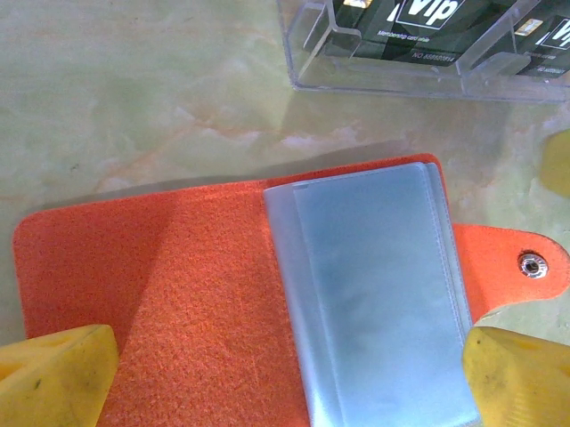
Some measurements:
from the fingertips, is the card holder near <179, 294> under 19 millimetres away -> no
